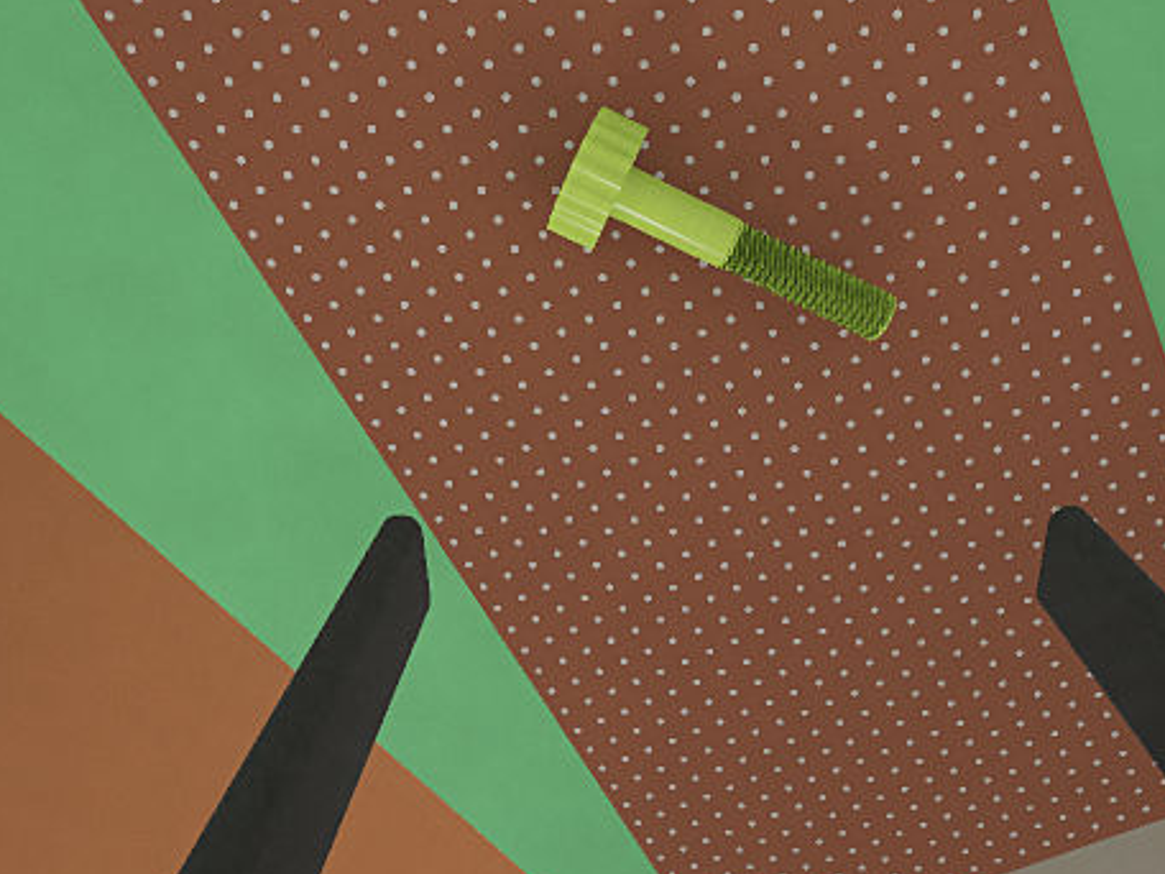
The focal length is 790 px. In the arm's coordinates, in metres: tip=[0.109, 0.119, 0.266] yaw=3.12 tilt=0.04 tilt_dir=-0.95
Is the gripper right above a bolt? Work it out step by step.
Bolt: at (703, 231)
Spot straight below the gripper: (692, 254)
Gap right in the image: about 0.004 m
Gap up in the image: about 0.009 m
Image right, in the arm's axes = (cos(yaw), sin(yaw)) = (cos(3.12), sin(3.12)) = (-1.000, 0.022)
Image up, in the arm's axes = (-sin(yaw), cos(yaw)) = (-0.022, -1.000)
Move = gap right * image right + gap up * image up = 0.004 * (-1.000, 0.022) + 0.009 * (-0.022, -1.000) = (-0.004, -0.009) m
Goal = tip + move = (0.109, 0.119) + (-0.004, -0.009) = (0.105, 0.110) m
Distance to move = sqrt((-0.004)^2 + (-0.009)^2) = 0.010 m
Lined up (within 0.02 m)? 0.010 < 0.02, so yes
